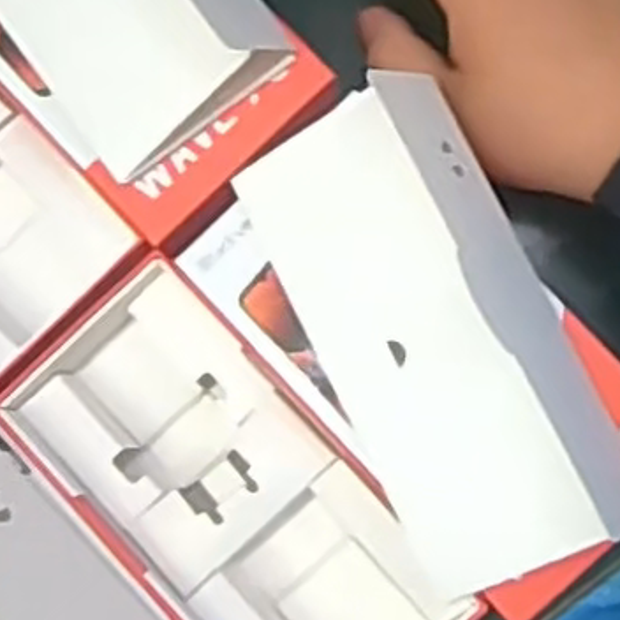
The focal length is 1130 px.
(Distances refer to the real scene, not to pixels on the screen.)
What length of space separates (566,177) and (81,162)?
0.575ft

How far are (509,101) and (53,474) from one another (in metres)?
0.213

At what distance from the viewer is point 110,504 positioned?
422mm

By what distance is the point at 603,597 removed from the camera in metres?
0.529

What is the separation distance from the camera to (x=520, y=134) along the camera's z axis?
41.5cm

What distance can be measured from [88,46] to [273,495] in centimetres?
17.4

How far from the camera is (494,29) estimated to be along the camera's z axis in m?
0.419

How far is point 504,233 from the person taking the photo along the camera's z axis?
396 millimetres

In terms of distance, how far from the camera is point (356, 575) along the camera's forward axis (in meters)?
0.443

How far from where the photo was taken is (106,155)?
16.31 inches

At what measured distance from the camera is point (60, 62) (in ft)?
1.367

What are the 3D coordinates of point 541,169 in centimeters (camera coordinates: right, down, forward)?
(8.2, -4.9, 41.4)

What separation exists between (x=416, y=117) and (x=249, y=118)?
0.071 m

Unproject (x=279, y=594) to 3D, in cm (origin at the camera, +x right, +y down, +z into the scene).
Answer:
(-1.2, 11.2, 44.0)

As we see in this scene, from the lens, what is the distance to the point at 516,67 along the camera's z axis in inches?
16.41

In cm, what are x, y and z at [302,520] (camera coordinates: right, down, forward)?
(-0.3, 8.4, 44.7)
